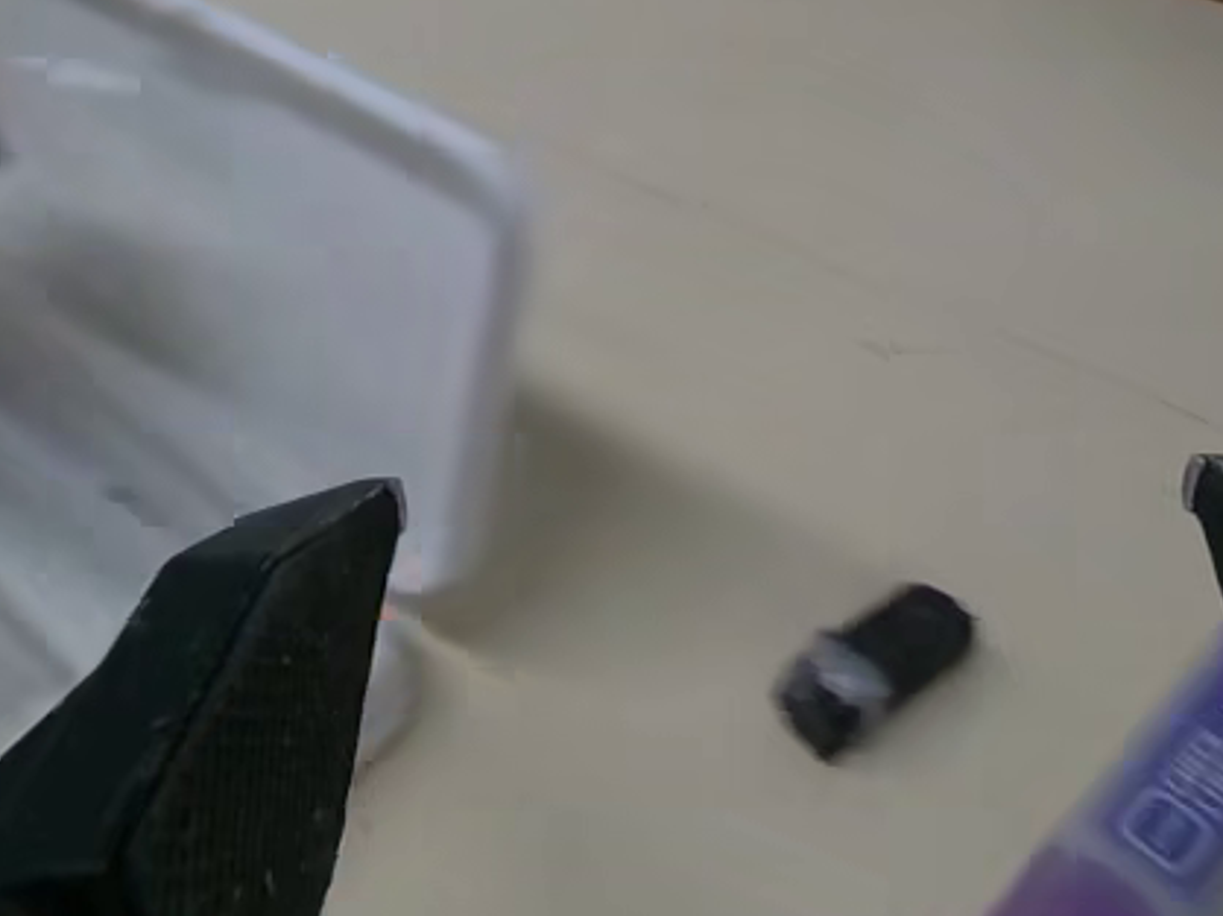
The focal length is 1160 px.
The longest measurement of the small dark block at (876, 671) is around 1.7 inches.
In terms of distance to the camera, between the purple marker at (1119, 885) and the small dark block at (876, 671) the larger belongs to the small dark block.
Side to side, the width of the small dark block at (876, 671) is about 0.8 inches.
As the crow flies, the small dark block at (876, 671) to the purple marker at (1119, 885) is 2.1 inches.
